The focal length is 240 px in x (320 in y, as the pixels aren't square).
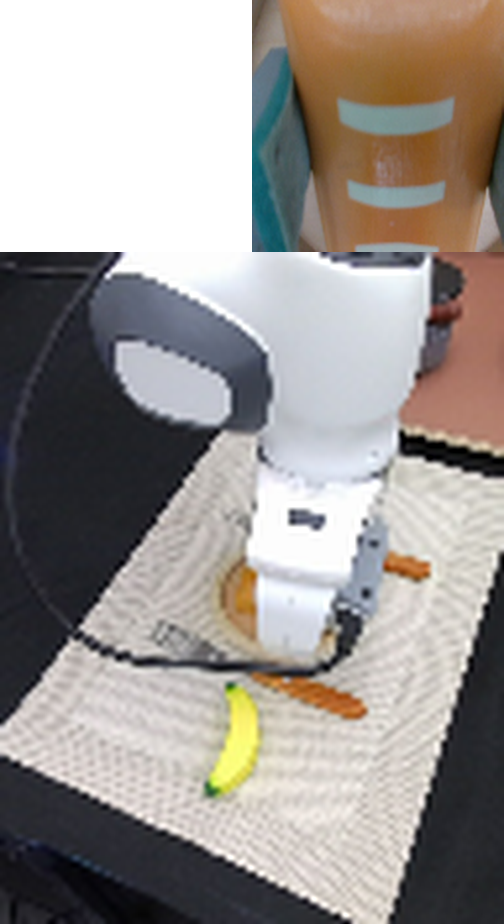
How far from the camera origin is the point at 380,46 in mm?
47

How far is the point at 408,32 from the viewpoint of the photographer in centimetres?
4.6
